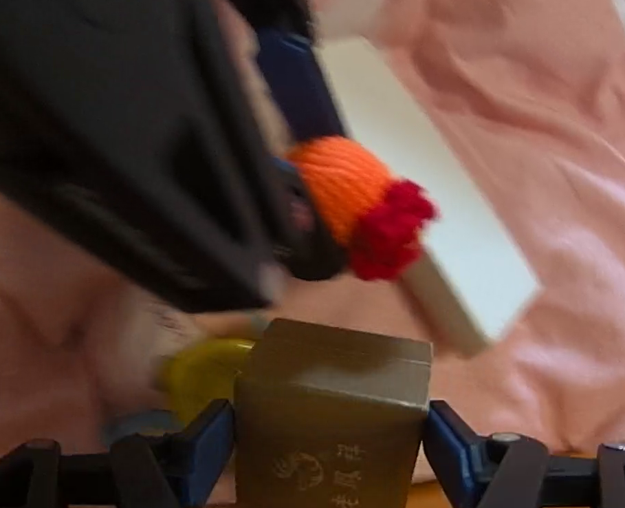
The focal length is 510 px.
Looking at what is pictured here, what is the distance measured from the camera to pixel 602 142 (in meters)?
0.253

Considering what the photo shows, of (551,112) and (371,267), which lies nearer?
(371,267)

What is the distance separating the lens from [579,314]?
0.241m

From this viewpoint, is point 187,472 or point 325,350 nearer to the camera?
point 187,472

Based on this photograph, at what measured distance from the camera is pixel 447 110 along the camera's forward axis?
25.7cm

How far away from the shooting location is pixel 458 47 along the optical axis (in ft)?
0.805

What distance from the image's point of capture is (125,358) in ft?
0.691

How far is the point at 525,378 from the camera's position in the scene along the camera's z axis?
0.243 meters

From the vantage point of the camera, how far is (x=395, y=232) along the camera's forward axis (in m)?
0.148

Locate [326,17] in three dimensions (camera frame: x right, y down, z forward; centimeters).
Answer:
(0.6, -10.9, 22.1)

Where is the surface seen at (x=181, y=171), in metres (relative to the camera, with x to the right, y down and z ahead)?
(-0.019, -0.012, 0.071)

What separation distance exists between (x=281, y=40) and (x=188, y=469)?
11.2 centimetres

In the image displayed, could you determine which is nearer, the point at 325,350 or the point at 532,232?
the point at 325,350

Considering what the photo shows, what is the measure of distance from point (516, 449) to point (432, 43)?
0.224 m

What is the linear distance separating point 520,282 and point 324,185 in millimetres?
122

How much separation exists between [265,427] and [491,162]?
0.182 m

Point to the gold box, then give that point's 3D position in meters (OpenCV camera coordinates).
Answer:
(333, 418), at (0.005, 0.041, 0.124)

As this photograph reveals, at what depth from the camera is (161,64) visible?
0.206 ft
